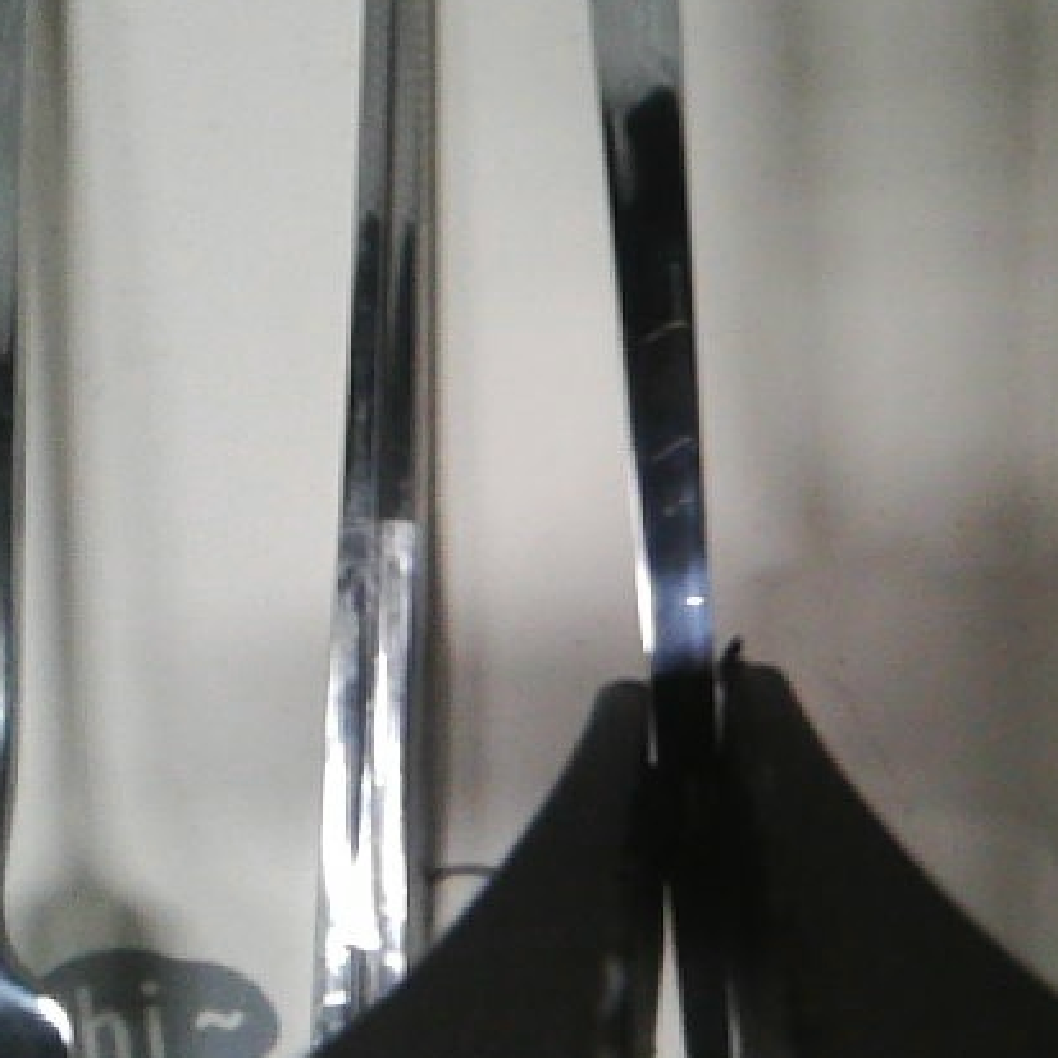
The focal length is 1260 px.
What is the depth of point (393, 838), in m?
0.15
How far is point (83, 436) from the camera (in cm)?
15.8
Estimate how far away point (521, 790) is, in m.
0.15
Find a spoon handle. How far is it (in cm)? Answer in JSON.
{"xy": [649, 224], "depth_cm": 9.8}
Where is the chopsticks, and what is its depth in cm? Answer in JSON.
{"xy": [385, 354], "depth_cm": 15.1}
